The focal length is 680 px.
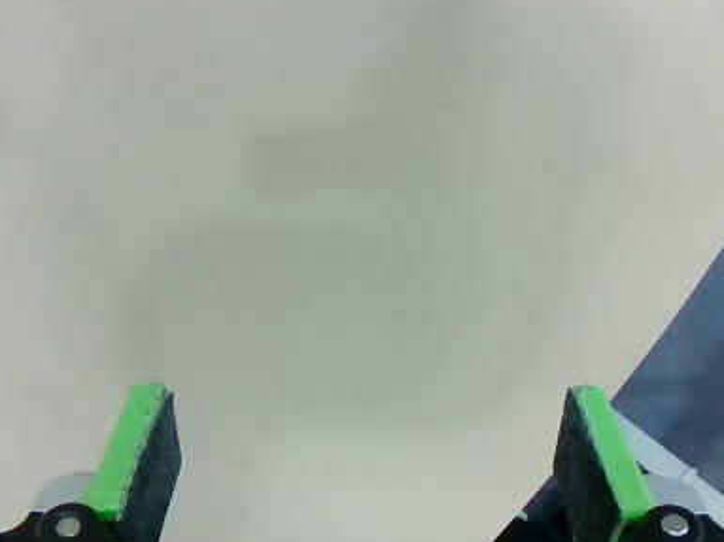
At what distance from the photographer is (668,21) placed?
351 millimetres

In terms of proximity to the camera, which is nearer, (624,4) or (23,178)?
(23,178)

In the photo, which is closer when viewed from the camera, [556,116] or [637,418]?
[556,116]

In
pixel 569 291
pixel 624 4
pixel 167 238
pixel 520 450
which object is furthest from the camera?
pixel 520 450

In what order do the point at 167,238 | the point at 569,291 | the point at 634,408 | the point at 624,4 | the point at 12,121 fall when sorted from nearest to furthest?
the point at 12,121 → the point at 167,238 → the point at 624,4 → the point at 569,291 → the point at 634,408

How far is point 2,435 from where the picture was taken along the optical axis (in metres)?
0.30

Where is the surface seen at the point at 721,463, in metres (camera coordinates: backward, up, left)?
(-1.944, -0.638, -1.152)

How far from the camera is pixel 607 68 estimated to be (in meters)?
0.35

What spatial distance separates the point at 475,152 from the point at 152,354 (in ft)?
0.61

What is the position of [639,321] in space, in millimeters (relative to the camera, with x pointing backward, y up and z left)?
(-409, -34, -176)

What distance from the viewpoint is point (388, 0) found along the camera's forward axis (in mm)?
297

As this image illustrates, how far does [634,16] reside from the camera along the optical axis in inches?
13.47

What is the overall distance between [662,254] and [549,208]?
98mm

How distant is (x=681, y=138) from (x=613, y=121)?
0.06 meters

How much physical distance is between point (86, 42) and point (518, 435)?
322 mm

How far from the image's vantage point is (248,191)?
0.996 feet

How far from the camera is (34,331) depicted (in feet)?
0.95

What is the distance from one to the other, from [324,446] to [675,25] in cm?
31.3

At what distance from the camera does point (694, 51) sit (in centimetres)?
36.4

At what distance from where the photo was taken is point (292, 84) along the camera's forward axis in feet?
0.97

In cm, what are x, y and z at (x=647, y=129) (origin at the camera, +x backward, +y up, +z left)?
(-36.8, 8.1, -16.6)

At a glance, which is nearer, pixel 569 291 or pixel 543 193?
pixel 543 193

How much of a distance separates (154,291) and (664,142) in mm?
296
